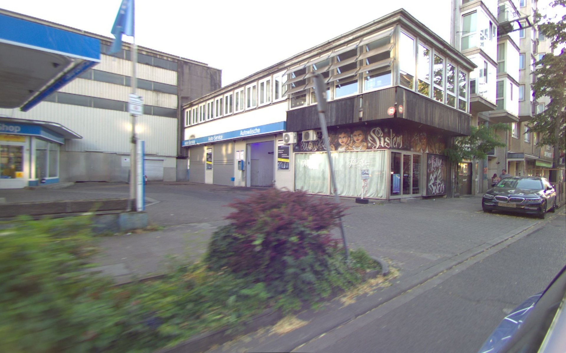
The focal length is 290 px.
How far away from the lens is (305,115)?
1499 cm

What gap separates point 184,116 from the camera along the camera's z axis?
27300 mm

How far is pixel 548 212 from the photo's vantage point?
1162cm

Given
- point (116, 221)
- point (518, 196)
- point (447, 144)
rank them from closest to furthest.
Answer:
1. point (116, 221)
2. point (518, 196)
3. point (447, 144)

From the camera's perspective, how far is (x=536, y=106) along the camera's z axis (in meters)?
26.9

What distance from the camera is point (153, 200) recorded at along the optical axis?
417 inches

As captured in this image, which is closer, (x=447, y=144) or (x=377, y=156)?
(x=377, y=156)

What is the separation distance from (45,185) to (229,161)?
427 inches

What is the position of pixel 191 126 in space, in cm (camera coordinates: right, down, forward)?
(-786, -403, 2622)

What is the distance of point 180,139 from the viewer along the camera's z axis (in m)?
27.2

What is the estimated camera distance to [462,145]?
56.1ft

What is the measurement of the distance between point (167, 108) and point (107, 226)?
22711 mm

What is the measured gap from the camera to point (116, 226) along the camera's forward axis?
5.99 m

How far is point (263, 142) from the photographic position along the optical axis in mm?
21876

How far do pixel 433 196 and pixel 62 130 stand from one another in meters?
21.8

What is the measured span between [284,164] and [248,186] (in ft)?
12.2

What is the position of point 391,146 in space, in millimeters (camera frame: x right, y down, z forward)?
(5034, -1143, 13079)

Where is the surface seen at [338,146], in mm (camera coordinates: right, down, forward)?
(2989, -1291, 14681)

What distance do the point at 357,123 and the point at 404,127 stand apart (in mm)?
2243

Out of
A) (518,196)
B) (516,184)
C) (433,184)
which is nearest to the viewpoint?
(518,196)

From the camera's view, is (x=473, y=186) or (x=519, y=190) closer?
(x=519, y=190)

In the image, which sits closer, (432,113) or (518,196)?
(518,196)

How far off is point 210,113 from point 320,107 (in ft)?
66.0
